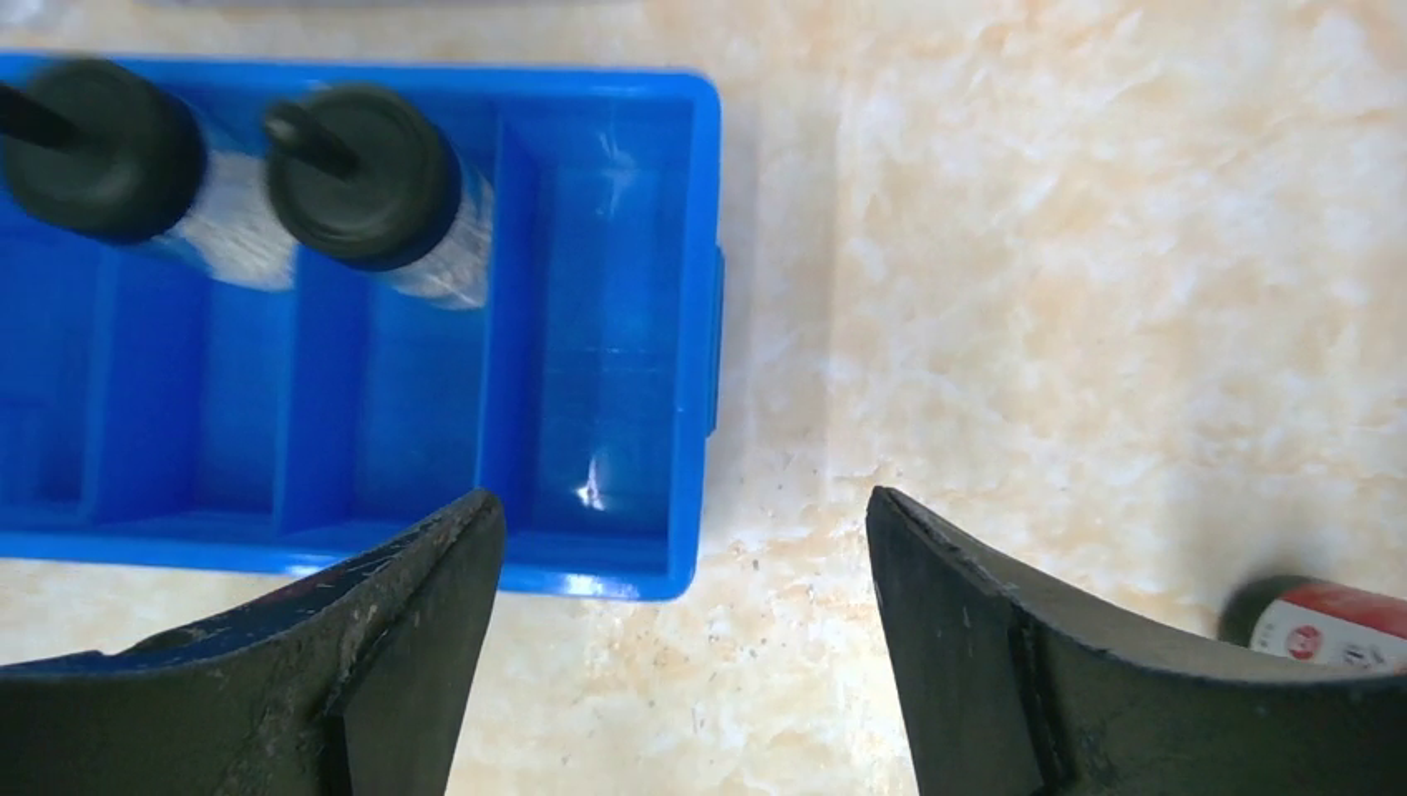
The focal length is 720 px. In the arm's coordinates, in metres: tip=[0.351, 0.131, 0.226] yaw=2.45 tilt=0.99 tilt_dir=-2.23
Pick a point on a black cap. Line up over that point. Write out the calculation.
Black cap: pixel (105, 148)
Going straight down, the gripper lands at: (708, 495)
Gap right in the picture ≈ -0.207 m
Gap up in the picture ≈ 0.120 m
Picture right, in the arm's axes = (cos(yaw), sin(yaw)) = (cos(2.45), sin(2.45)) = (-0.770, 0.638)
Picture up, in the arm's axes = (-sin(yaw), cos(yaw)) = (-0.638, -0.770)
Move = gap right × picture right + gap up × picture up = -0.207 × (-0.770, 0.638) + 0.120 × (-0.638, -0.770) = (0.083, -0.224) m
Goal = tip + move = (0.351, 0.131) + (0.083, -0.224) = (0.434, -0.093) m
Distance to move = √(0.083² + (-0.224)²) = 0.239 m
Lined up already (within 0.02 m)? 0.239 ≥ 0.02, so no
